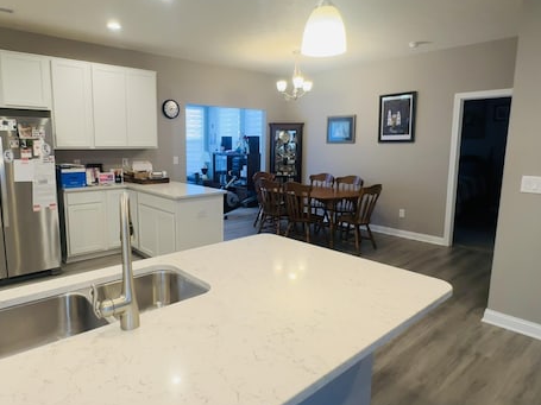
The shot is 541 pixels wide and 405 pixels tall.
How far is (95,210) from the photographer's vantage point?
412cm

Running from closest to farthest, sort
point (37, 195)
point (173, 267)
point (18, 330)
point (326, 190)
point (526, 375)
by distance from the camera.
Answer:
point (18, 330) → point (173, 267) → point (526, 375) → point (37, 195) → point (326, 190)

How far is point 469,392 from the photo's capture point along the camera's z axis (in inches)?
88.0

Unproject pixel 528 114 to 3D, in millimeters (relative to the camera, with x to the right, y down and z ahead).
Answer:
(1834, -636, 2731)

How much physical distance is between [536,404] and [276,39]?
3968 millimetres

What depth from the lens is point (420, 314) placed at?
4.23 ft

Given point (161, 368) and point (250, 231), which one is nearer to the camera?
point (161, 368)

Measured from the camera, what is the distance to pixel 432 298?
138 cm

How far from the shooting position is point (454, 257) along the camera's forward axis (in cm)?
468

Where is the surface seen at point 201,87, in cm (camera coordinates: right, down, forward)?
(-110, -182, 548)

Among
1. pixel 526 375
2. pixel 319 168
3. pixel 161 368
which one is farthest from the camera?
pixel 319 168

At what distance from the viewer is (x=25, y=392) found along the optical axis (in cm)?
78

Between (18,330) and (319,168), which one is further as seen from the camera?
(319,168)

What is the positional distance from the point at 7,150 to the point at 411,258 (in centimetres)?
461

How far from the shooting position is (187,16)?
11.1ft

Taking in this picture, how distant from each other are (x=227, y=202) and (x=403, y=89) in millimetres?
3464

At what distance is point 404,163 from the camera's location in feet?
17.9

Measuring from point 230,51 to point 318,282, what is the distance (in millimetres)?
4147

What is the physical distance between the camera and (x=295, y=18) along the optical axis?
11.6ft

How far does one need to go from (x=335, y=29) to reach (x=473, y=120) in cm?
669

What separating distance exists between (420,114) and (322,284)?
4.49 meters

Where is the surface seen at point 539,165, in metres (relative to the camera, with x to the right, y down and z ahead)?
(1.89, -0.27, 2.72)

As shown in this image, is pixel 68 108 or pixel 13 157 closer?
pixel 13 157
